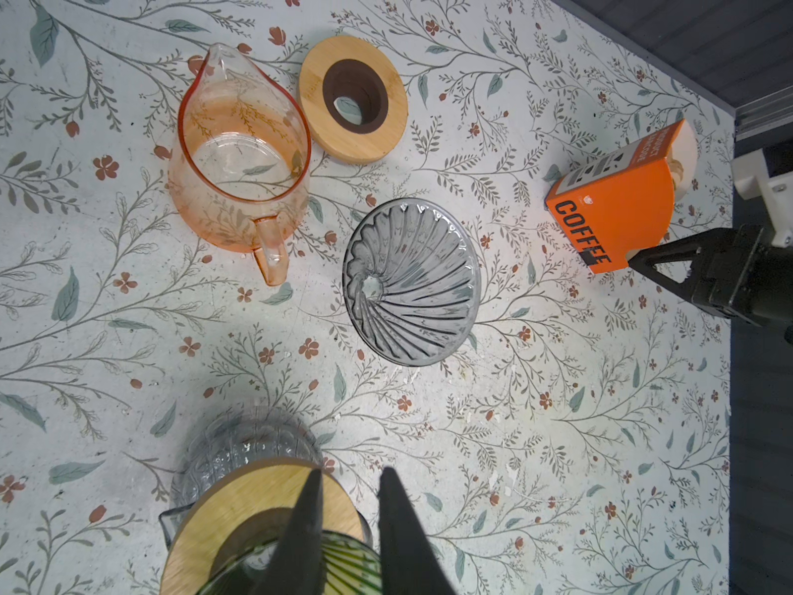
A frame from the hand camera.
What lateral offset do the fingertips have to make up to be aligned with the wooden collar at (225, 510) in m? left: 0.059 metres
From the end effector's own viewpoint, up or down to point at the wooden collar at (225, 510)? down
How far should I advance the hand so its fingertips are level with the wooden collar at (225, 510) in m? 0.041 metres
